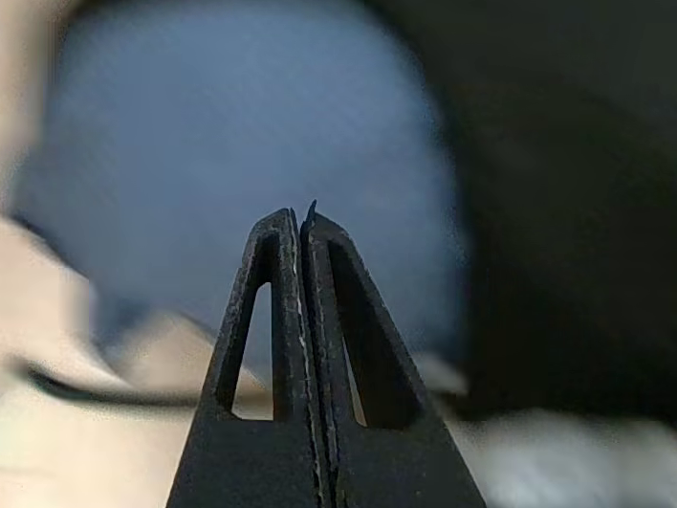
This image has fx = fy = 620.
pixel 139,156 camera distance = 33.4 cm
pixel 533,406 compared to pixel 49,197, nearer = pixel 49,197
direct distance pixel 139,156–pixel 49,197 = 9.4 cm
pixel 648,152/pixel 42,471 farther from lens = pixel 42,471
